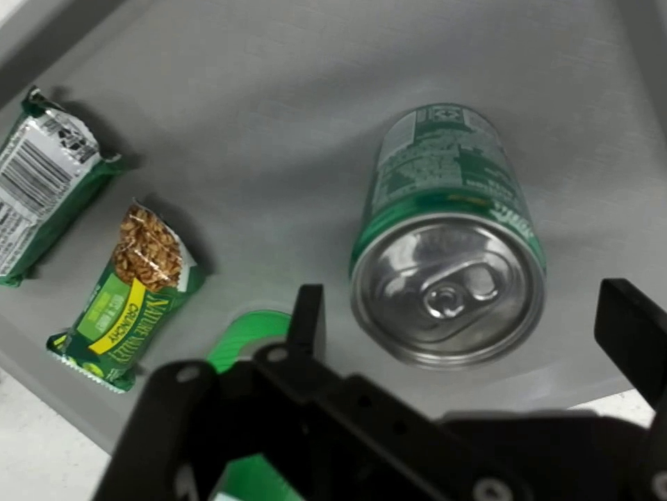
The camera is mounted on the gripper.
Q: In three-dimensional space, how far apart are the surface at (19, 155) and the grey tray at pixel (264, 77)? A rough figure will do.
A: My estimate is 118 mm.
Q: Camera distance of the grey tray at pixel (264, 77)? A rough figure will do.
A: That's 223 mm.
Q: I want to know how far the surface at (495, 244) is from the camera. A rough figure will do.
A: 129 mm or so.
